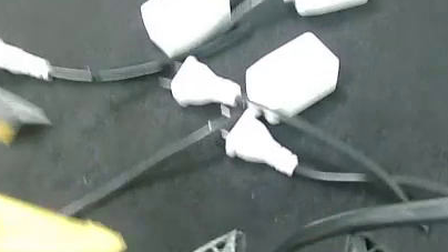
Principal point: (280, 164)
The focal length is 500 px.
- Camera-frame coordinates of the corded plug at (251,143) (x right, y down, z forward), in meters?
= (-0.016, -0.012, 0.270)
